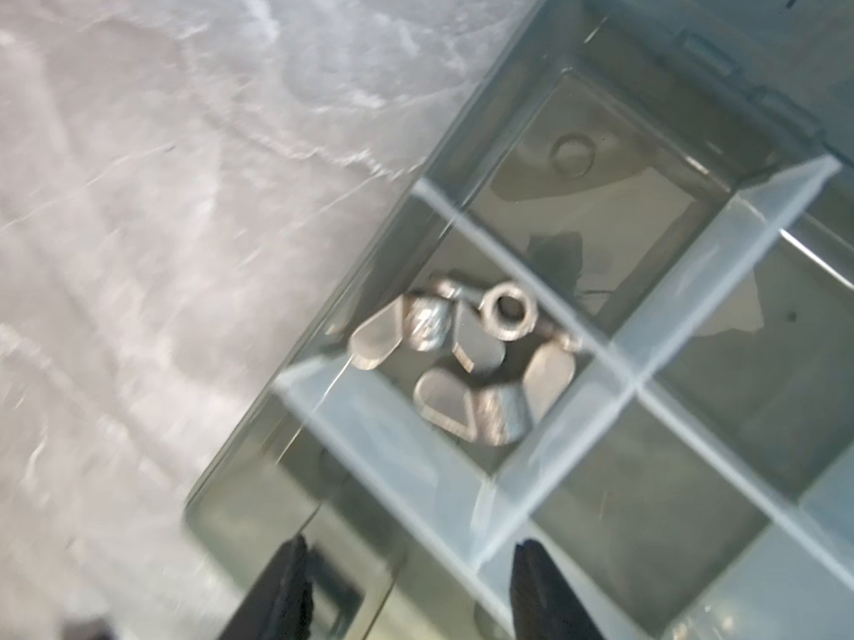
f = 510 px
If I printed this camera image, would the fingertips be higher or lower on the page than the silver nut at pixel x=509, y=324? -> In the camera image, the fingertips appear lower than the silver nut at pixel x=509, y=324.
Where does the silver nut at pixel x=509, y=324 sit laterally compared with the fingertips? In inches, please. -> Probably 1.4 in to the right.
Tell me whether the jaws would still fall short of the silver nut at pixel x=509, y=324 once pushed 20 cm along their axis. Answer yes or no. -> No
